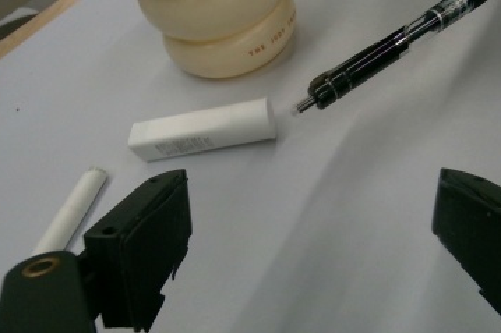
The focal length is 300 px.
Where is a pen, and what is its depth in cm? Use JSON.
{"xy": [335, 82], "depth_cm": 13.4}
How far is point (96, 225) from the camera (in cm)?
6.5
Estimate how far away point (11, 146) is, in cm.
23.3
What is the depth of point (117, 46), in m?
0.28
